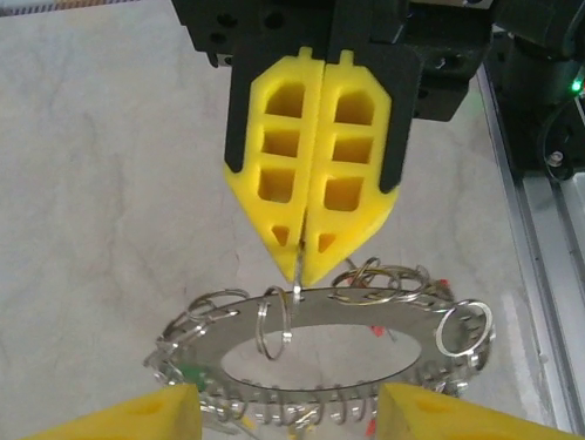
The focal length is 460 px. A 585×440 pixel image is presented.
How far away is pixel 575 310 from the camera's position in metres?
0.344

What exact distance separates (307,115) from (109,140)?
459 millimetres

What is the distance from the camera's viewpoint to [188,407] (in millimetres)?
83

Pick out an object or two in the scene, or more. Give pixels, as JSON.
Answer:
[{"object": "keyring", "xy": [209, 356]}]

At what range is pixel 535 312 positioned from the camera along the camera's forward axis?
347 millimetres

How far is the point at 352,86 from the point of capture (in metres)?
0.127

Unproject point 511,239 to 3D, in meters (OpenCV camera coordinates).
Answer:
(0.182, 0.017, 0.384)

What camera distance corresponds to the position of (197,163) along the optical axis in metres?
0.486

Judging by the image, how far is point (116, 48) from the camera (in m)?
0.632

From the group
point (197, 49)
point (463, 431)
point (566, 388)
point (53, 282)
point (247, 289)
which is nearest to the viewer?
point (463, 431)

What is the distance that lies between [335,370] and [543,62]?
0.309 meters

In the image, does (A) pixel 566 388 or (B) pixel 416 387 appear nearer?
(B) pixel 416 387

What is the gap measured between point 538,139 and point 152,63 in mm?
460

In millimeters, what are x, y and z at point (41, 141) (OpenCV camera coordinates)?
(-301, -94, 545)

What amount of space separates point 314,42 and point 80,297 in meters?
0.368

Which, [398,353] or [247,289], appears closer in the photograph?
[398,353]

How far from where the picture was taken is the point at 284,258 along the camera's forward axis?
0.435ft

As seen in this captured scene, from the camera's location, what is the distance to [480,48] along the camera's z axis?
15.0cm
